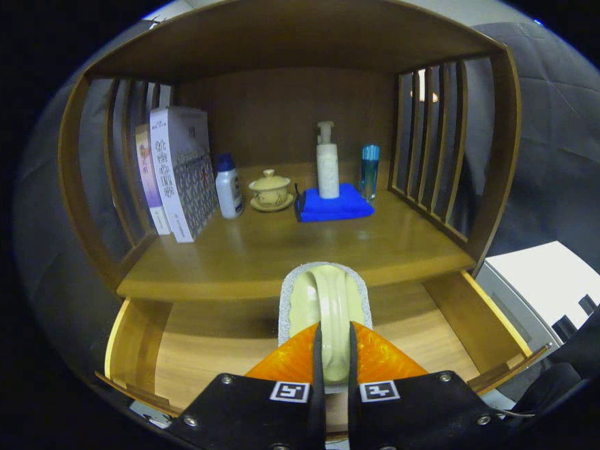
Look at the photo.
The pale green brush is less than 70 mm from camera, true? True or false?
False
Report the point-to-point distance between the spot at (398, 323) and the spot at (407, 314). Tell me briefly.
Roughly 28 mm in a straight line.
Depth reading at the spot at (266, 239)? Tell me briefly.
340 mm.
